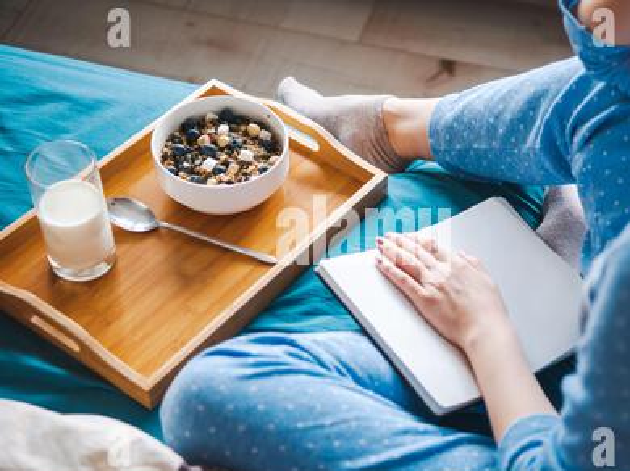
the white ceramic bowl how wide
Probably around 0.14 m.
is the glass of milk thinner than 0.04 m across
no
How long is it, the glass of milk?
My estimate is 0.14 m.
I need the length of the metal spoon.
close to 0.18 m
